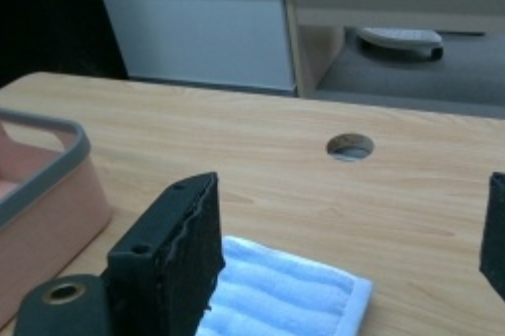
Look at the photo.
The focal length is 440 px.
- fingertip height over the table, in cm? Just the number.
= 18.2
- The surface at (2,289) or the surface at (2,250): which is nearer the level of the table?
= surface at (2,289)
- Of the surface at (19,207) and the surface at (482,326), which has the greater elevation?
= surface at (19,207)
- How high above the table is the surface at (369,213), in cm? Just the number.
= 0.0
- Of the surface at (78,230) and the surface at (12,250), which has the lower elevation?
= surface at (78,230)
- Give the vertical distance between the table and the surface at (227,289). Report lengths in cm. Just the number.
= 2.0
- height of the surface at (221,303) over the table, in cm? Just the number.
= 1.9
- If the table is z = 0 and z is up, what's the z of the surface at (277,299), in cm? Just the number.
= 1.9
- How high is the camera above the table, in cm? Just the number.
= 25.7
